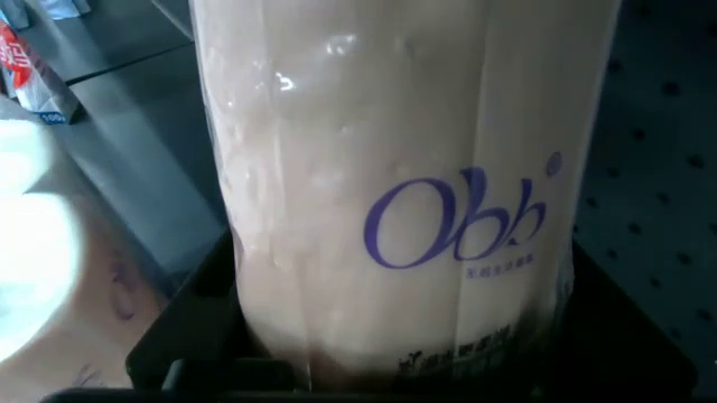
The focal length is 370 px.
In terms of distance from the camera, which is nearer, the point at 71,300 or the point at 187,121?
the point at 71,300

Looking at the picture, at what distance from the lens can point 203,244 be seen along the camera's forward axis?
38.7cm

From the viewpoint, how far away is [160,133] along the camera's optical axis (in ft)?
1.74

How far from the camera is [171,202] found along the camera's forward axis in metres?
0.43

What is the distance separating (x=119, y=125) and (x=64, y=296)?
508 millimetres

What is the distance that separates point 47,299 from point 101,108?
22.39 inches

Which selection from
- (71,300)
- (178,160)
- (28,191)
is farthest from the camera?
(178,160)

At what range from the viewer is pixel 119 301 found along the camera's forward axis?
0.16 m

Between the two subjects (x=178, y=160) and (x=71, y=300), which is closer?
(x=71, y=300)

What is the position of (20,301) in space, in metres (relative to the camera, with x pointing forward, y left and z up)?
(0.128, 0.116, -0.034)

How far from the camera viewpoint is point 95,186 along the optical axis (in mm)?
454

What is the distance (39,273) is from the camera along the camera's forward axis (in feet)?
0.44

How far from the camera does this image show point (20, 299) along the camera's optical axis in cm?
12.9

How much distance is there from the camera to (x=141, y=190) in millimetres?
450

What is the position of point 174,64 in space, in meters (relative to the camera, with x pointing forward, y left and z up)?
(0.664, 0.326, 0.251)

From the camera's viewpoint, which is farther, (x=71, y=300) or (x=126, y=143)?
(x=126, y=143)

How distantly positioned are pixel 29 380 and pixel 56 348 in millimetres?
14

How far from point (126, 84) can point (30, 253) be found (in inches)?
23.78

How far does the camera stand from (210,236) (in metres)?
0.40

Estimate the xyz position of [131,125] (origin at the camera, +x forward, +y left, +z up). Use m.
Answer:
(0.547, 0.332, 0.115)

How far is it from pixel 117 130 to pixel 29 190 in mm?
434

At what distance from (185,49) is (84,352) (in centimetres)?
68.2

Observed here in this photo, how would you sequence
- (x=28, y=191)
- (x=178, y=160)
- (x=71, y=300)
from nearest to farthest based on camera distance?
(x=71, y=300) < (x=28, y=191) < (x=178, y=160)
